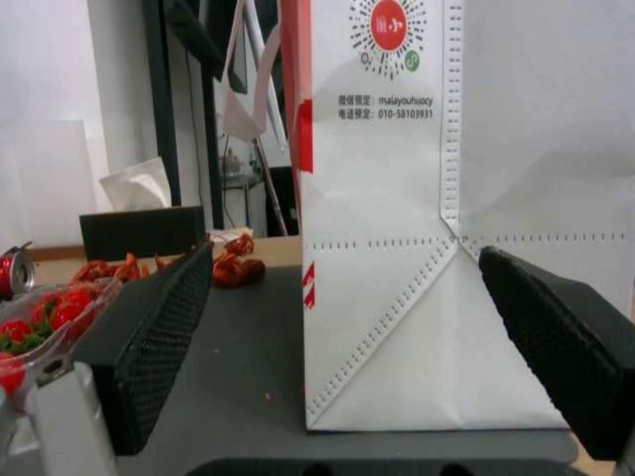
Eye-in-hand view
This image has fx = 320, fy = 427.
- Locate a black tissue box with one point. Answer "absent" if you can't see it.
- (x=141, y=229)
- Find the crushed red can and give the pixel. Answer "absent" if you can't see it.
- (x=9, y=274)
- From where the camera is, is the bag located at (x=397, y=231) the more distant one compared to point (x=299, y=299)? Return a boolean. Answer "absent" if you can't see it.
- false
